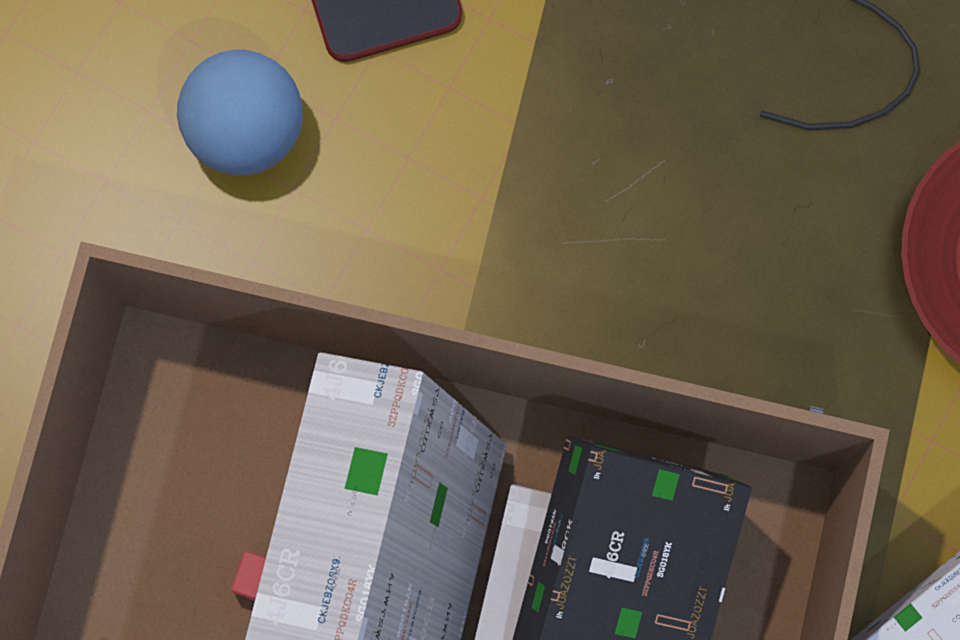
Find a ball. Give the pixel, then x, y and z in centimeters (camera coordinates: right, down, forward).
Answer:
(239,112), at (-12.4, -10.7, 114.5)

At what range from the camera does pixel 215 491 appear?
1.17 metres

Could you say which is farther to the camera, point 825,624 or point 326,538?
point 825,624

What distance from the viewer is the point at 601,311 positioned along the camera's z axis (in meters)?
1.19

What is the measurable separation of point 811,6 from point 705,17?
0.194ft

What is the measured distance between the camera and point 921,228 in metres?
1.18

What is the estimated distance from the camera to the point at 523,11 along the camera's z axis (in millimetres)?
1226

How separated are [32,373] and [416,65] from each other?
26.7cm

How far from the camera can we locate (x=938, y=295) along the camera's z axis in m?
1.18

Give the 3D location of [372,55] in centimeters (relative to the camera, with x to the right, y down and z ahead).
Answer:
(-5.9, -14.6, 122.0)

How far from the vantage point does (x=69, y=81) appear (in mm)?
1216

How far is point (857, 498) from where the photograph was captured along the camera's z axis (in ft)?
3.50

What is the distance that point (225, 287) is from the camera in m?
1.07

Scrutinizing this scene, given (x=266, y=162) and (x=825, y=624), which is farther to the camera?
(x=266, y=162)

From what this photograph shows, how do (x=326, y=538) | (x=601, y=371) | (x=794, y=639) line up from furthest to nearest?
1. (x=794, y=639)
2. (x=601, y=371)
3. (x=326, y=538)

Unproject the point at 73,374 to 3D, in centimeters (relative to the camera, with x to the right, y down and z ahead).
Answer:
(-20.1, 2.7, 109.8)

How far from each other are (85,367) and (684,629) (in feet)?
1.08

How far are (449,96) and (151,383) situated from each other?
0.23m
